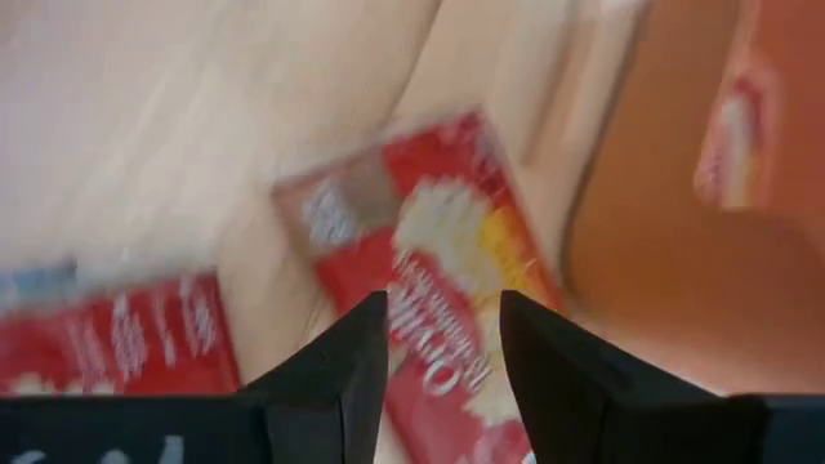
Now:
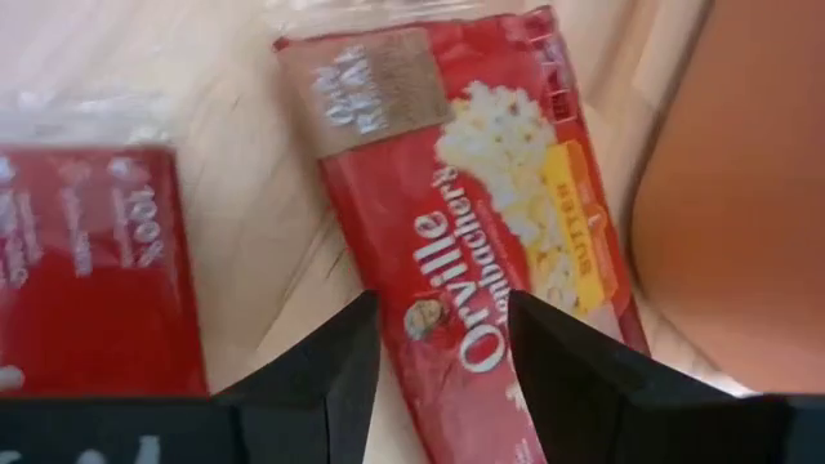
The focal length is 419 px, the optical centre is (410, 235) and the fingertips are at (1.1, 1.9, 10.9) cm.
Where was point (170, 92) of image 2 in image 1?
[207, 232]
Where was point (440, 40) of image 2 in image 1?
[389, 162]
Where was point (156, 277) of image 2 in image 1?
[213, 358]
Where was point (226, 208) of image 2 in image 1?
[250, 303]
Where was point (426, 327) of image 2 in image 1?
[398, 364]
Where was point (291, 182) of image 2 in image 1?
[292, 277]
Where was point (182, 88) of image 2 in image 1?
[211, 231]
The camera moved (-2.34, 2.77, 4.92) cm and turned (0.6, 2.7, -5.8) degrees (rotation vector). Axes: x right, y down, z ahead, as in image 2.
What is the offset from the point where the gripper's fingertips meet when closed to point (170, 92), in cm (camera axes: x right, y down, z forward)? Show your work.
Same point in image 1: (207, 232)
Lens distortion: small
Without the rotation = (207, 232) rotated by (-0.6, -2.7, 5.8) degrees = (183, 214)
Parallax in y = 214 - 92 = 122 px
Pixels from centre = 214 - 235 = -21 px
Depth = (focal length · move down - pixels from centre · move ahead) / parallax = (419 · 2.77 - (-21) · 4.92) / 122 = (1160.63 - (-103.32)) / 122 = 1263.95 / 122 = 10.4 cm
Right of the camera = (x - centre x) · depth / focal length = (170 - 410) · 10.4 / 419 = -6.0 cm
Down from the camera = (y - centre y) · depth / focal length = (92 - 235) · 10.4 / 419 = -3.5 cm
Offset = (right, down, depth) - fingertips = (-6.0, -3.5, 10.4) - (1.1, 1.9, 10.9) = (-7.1, -5.4, -0.5) cm
Would closing now pinch that exact spot? no
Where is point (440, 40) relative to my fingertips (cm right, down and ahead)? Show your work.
Same point in image 1: (389, 162)
Lens distortion: small
Without the rotation = (389, 162) rotated by (-0.6, -2.7, 5.8) degrees = (377, 164)
Parallax in y = 164 - 40 = 124 px
Pixels from centre = 164 - 235 = -71 px
Depth = (focal length · move down - pixels from centre · move ahead) / parallax = (419 · 2.77 - (-71) · 4.92) / 124 = (1160.63 - (-349.32)) / 124 = 1509.95 / 124 = 12.2 cm
Right of the camera = (x - centre x) · depth / focal length = (440 - 410) · 12.2 / 419 = 0.9 cm
Down from the camera = (y - centre y) · depth / focal length = (40 - 235) · 12.2 / 419 = -5.7 cm
Offset = (right, down, depth) - fingertips = (0.9, -5.7, 12.2) - (1.1, 1.9, 10.9) = (-0.2, -7.6, 1.3) cm
Would closing now pinch that exact spot? no
